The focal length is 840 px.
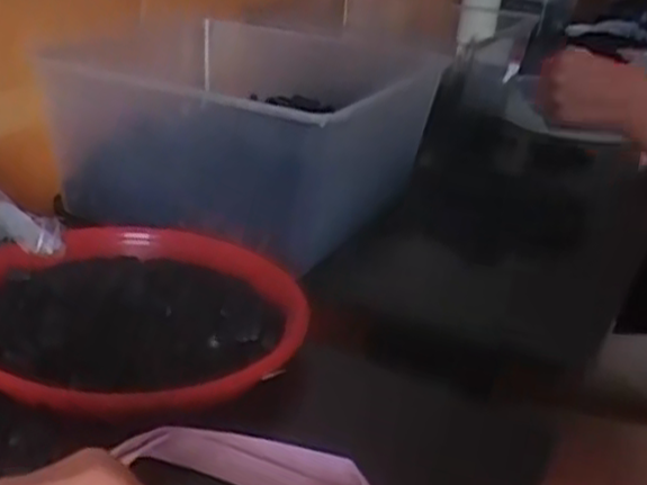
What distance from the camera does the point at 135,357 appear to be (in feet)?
1.59

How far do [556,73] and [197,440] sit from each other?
0.56m

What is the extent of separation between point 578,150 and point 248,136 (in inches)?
23.09

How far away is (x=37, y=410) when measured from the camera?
46.5cm

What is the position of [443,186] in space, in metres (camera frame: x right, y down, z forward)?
(0.123, -0.058, 0.897)

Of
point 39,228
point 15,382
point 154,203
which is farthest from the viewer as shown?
point 154,203

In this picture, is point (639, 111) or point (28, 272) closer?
point (28, 272)

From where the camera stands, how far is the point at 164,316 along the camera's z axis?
0.54 meters

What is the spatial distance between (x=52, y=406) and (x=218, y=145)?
0.25 metres

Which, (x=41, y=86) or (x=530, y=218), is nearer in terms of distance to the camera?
(x=41, y=86)

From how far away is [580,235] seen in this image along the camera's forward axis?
962 mm

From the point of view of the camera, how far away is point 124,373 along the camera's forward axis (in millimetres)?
470

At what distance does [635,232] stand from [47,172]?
64.7 cm

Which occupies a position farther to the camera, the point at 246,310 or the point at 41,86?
the point at 41,86

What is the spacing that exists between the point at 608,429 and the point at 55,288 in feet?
1.95

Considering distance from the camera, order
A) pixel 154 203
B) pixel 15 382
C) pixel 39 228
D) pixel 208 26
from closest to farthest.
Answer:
pixel 15 382 < pixel 39 228 < pixel 154 203 < pixel 208 26

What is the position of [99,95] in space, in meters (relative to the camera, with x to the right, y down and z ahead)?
(-0.178, -0.118, 0.658)

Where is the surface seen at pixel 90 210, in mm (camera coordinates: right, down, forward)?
(-209, -29, 740)

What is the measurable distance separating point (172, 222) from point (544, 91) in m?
0.40

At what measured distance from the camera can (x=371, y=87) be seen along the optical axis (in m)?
0.90

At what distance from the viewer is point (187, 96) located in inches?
24.18

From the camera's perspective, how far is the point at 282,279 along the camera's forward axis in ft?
2.02

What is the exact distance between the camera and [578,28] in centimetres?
191.5
